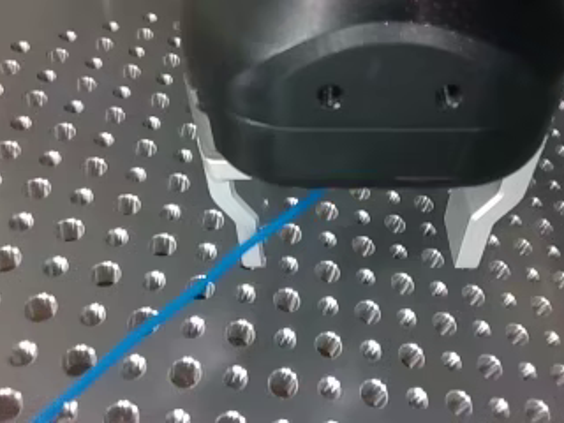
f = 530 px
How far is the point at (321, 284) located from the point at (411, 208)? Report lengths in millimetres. I get 58mm.
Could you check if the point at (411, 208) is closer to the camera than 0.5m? Yes.
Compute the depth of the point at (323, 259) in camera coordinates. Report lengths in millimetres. 189mm from the camera.
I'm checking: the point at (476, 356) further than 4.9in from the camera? Yes.
